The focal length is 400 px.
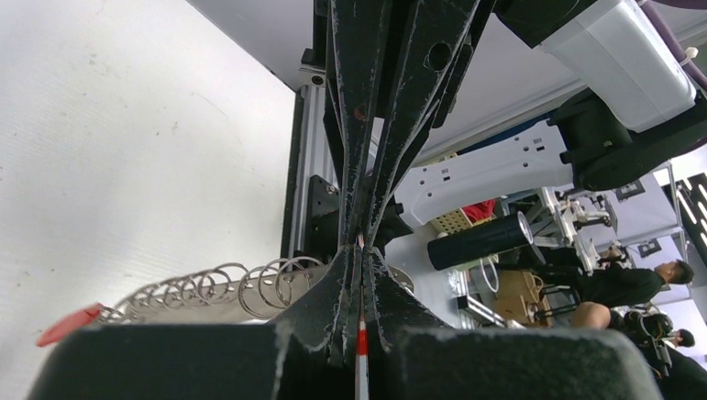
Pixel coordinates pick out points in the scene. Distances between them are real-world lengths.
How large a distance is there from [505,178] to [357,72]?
331 mm

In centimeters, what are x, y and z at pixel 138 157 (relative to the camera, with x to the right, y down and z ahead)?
(-21.1, -4.2, 39.7)

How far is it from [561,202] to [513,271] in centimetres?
76.7

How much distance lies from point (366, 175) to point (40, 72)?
350mm

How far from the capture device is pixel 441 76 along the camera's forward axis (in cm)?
14.6

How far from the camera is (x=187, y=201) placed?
0.424 metres

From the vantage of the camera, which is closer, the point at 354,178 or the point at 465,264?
the point at 354,178

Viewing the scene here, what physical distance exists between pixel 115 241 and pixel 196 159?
13.7 centimetres

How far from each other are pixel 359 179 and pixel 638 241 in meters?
4.696

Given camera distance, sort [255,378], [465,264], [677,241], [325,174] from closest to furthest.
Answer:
[255,378] → [325,174] → [465,264] → [677,241]

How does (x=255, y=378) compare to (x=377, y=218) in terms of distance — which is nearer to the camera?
(x=255, y=378)

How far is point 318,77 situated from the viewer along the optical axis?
211 millimetres

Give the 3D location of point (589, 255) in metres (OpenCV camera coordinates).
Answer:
(2.313, 0.544, 3.795)

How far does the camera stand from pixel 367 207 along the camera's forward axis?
157 mm

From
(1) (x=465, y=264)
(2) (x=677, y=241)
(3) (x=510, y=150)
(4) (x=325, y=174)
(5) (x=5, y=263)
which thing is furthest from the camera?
(2) (x=677, y=241)

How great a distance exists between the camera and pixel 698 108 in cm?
33.6

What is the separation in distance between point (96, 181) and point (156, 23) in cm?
23.0

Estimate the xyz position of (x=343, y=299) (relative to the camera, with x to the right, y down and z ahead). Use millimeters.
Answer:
(-2, 23, 93)

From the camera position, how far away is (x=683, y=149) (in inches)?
14.02

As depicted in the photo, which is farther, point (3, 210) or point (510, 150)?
point (510, 150)

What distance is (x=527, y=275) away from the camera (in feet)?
12.190

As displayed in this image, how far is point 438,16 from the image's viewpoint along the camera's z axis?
139 mm

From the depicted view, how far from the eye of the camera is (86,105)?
1.230 ft
